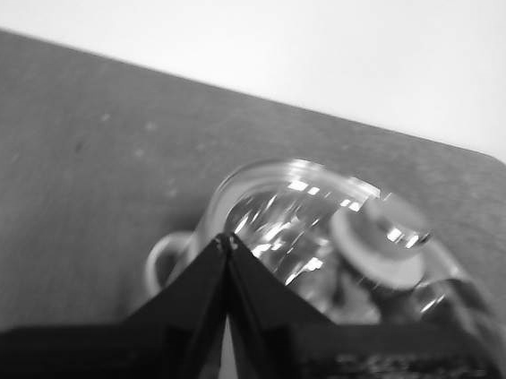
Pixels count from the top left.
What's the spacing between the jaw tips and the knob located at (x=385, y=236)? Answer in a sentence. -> The knob located at (x=385, y=236) lies roughly 17.1 cm from the fingertips.
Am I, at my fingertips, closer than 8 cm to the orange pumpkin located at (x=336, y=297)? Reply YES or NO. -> NO.
